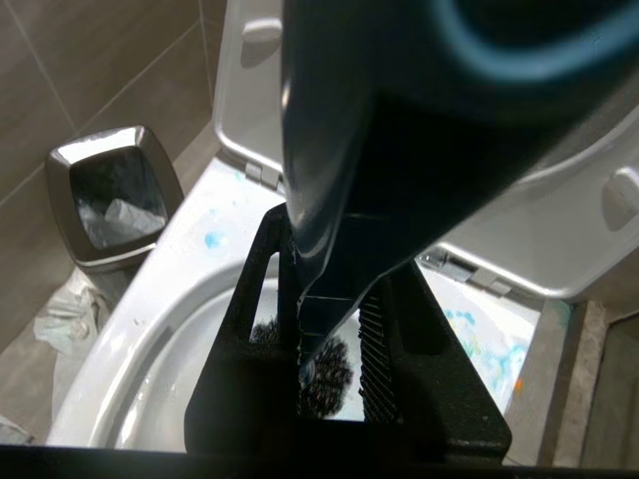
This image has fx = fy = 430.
Input: Out of the point at [146, 151] and the point at [204, 225], which is closer in? Use a full sentence.
Output: In the comparison between the point at [146, 151] and the point at [204, 225], the closer to the camera is the point at [204, 225].
Input: Which is further off, the point at [632, 370] or the point at [446, 265]? Use a full sentence.
Output: Between the point at [632, 370] and the point at [446, 265], the one lying at greater depth is the point at [632, 370].
Input: How far from the camera would you say the point at [550, 344] is? I need it in millimeters. Roughly is fine. Use a full sentence.
Output: The distance from the camera to the point at [550, 344] is 915 millimetres.
Input: For this image, determine the depth of the point at [30, 354]. I need it in millimeters. Roughly is fine. Use a full sentence.
Output: From the lens, the point at [30, 354] is about 768 millimetres away.
Input: i need the depth for the point at [532, 281]
I need it in millimeters. Roughly is fine. Use a full sentence.
Output: Measured from the camera, the point at [532, 281] is 435 millimetres away.
Input: what's the real distance the point at [550, 344] to the point at [146, 151]
I need it in millimeters. Roughly is fine. Use a full sentence.
Output: Between the point at [550, 344] and the point at [146, 151], the distance is 866 millimetres.
